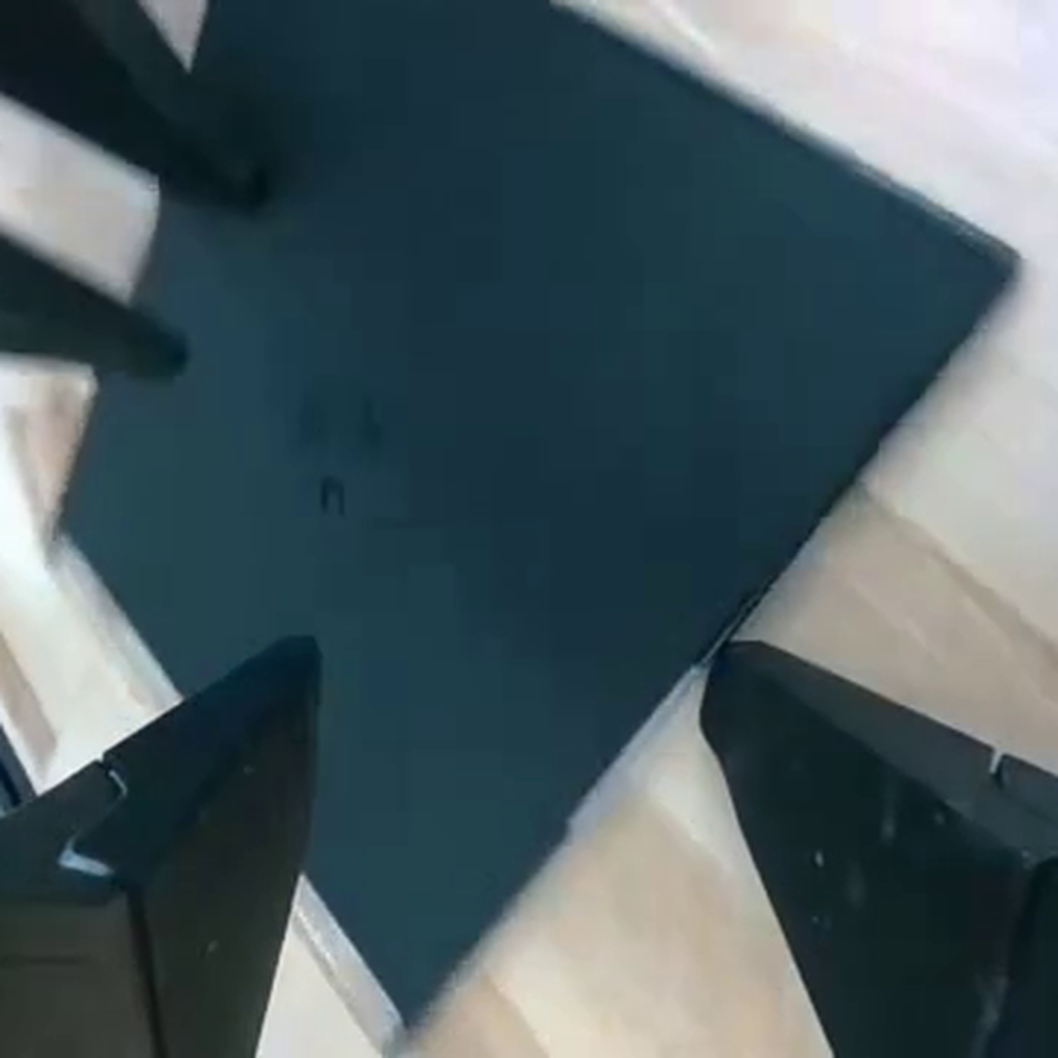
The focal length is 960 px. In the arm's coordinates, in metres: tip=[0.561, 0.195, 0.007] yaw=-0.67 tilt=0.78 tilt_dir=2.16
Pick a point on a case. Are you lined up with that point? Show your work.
Case: at (515, 501)
Going straight down, the gripper lands at: (574, 681)
Error right in the picture ~ -0.009 m
Error up in the picture ~ 0.021 m
Picture right, in the arm's axes = (cos(yaw), sin(yaw)) = (cos(-0.67), sin(-0.67)) = (0.784, -0.621)
Picture up, in the arm's axes = (-sin(yaw), cos(yaw)) = (0.621, 0.784)
Move = error right * picture right + error up * picture up = -0.009 * (0.784, -0.621) + 0.021 * (0.621, 0.784) = (0.006, 0.022) m
New position = tip + move = (0.561, 0.195) + (0.006, 0.022) = (0.567, 0.217) m
Length of the move = sqrt(0.006**2 + 0.022**2) = 0.023 m
Lined up (within 0.02 m)? 0.023 >= 0.02, so no
